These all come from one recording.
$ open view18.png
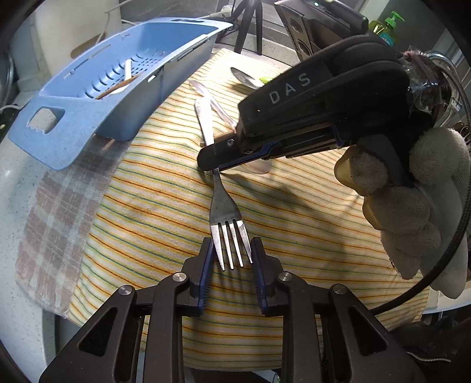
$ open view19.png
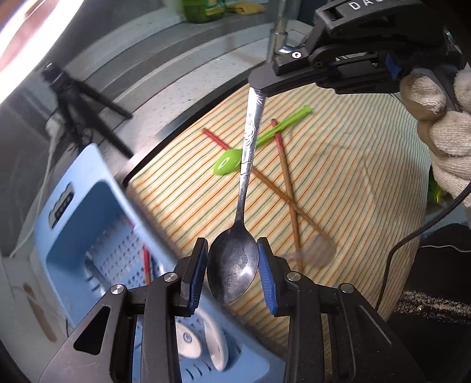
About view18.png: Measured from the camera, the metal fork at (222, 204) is 13.7 cm away.
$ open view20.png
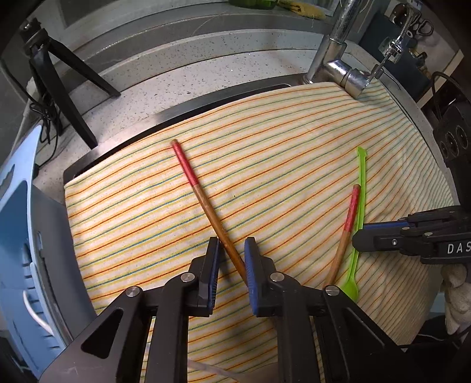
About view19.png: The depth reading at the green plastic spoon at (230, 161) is 21.0 cm.
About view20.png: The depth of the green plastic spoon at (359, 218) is 13.5 cm.
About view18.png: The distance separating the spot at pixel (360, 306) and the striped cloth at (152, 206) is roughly 14.4 cm.
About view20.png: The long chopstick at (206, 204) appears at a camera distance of 12.9 cm.
